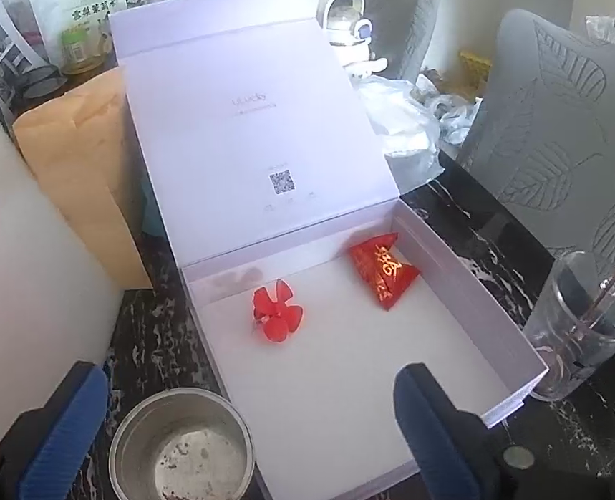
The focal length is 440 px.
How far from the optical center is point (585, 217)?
1.694ft

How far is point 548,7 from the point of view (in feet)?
5.68

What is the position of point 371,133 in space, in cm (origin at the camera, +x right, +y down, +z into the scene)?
(6.6, -11.6, 43.0)

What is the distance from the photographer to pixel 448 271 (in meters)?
0.39

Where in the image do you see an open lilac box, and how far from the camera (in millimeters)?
(517, 349), 321 millimeters

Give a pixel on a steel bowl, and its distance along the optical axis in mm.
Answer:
[183, 456], 298 mm

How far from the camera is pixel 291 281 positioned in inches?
16.57

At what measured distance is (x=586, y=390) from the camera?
33.6 centimetres

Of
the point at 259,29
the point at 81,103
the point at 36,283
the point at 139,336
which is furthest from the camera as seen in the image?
the point at 259,29

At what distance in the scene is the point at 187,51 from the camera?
0.40 m

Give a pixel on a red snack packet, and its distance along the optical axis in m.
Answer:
[381,269], 0.399 m

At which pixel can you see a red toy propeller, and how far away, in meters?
(276, 311), 0.366 meters

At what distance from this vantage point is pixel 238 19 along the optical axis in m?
0.41

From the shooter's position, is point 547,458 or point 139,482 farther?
point 547,458

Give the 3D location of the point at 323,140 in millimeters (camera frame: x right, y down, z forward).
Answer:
(17, -105, 414)

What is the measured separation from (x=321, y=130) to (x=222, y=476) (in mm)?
318

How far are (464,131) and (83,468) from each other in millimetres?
1994

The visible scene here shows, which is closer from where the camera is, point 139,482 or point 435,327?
point 139,482

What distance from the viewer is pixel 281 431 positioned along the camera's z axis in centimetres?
31.8

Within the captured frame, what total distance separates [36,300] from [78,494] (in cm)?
15.6

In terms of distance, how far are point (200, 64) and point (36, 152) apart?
18.7 cm

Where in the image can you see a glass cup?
(577,326)
